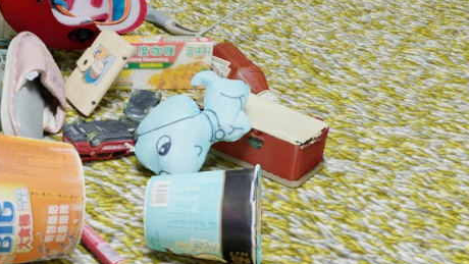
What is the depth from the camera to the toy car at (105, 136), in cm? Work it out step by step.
Edges: (61, 132), (138, 125)
Physical size across the view ≈ 9.8 cm
Apparent size = √((138 - 61)² + (132 - 125)²) = 77 px
Focal length ≈ 940 px
Distance = focal length · physical size / apparent size = 940 · 9.8 / 77 = 119.6 cm
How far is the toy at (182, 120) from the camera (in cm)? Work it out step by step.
Edges: (144, 166), (245, 83)
Physical size across the view ≈ 16.2 cm
Apparent size = √((245 - 144)² + (166 - 83)²) = 131 px
Distance = focal length · physical size / apparent size = 940 · 16.2 / 131 = 116.2 cm
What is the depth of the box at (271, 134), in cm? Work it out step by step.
Edges: (217, 143), (306, 180)
Physical size across the view ≈ 12.4 cm
Apparent size = √((306 - 217)² + (180 - 143)²) = 96 px
Distance = focal length · physical size / apparent size = 940 · 12.4 / 96 = 121.4 cm
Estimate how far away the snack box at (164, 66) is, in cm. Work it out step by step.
Edges: (113, 85), (215, 43)
Physical size across the view ≈ 16.2 cm
Apparent size = √((215 - 113)² + (85 - 43)²) = 110 px
Distance = focal length · physical size / apparent size = 940 · 16.2 / 110 = 138.4 cm
